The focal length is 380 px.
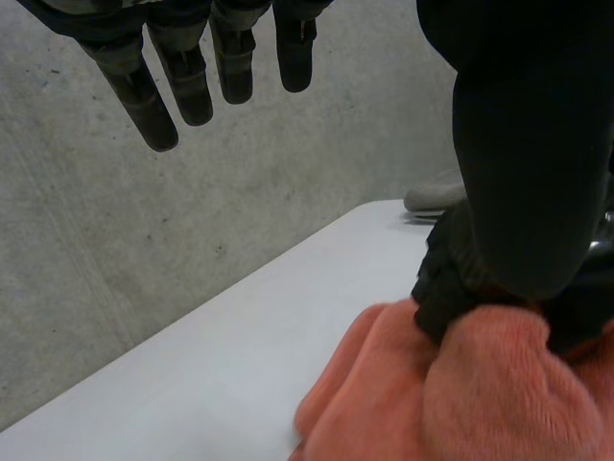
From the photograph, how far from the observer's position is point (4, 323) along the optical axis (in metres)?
0.50

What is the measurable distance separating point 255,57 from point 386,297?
56.8 centimetres

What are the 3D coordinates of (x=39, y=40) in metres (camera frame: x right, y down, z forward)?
(-0.376, -0.271, 0.524)

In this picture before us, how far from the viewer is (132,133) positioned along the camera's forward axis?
24.01 inches

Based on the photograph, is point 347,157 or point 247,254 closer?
point 247,254

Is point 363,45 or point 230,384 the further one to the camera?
point 363,45

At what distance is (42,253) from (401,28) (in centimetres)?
110.9

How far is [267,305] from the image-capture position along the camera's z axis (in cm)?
59.1

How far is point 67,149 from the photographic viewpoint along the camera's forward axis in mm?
547

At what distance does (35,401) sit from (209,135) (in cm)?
49.7

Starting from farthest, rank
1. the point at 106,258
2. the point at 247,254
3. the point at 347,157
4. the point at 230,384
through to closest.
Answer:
the point at 347,157 > the point at 247,254 > the point at 106,258 > the point at 230,384

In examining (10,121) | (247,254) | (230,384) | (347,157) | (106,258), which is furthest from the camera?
(347,157)

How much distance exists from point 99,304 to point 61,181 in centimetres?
19.1

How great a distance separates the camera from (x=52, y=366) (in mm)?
535

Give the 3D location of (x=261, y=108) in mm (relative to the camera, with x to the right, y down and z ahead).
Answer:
(-97, -262, 785)

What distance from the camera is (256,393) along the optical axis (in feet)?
1.29

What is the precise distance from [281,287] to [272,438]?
1.058ft

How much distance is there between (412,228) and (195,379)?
455 millimetres

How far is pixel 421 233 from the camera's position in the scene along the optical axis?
65.7 centimetres

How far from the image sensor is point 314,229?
2.914 ft

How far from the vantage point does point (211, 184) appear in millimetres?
707

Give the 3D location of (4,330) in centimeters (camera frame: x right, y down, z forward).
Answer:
(-40.5, 13.0, 49.8)

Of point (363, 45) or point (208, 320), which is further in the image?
point (363, 45)
